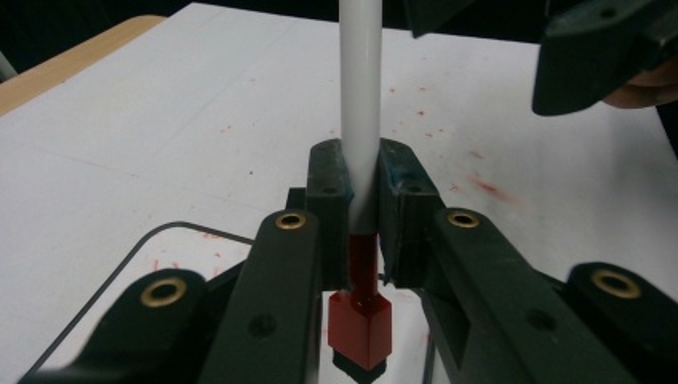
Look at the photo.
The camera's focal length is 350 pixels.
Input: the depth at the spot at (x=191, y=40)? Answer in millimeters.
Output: Roughly 380 millimeters from the viewpoint.
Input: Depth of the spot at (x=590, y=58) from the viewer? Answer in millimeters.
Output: Maybe 71 millimeters.
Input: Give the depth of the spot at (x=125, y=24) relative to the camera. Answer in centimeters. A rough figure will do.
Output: The spot at (x=125, y=24) sits about 45 centimeters away.
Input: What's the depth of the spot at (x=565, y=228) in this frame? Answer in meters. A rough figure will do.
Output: Maybe 0.20 meters.
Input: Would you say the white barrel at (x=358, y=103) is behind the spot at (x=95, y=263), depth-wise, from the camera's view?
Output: nope
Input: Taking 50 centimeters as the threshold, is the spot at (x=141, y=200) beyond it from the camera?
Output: nope
